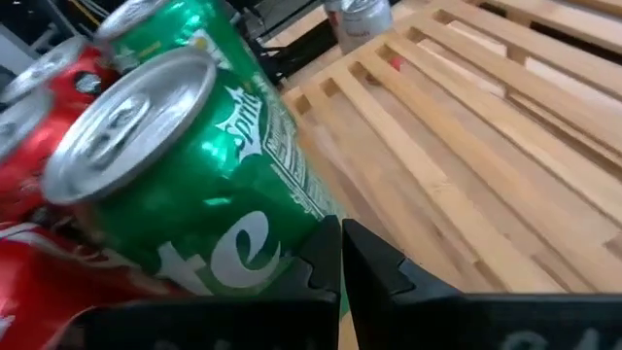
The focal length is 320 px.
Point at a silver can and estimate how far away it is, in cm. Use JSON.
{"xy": [365, 27], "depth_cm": 41.5}
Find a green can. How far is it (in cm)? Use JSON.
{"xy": [189, 184], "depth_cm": 8.2}
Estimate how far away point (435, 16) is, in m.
0.262
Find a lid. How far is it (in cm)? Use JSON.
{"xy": [141, 115], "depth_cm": 9.0}
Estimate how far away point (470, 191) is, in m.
0.164
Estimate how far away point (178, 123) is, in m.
0.079
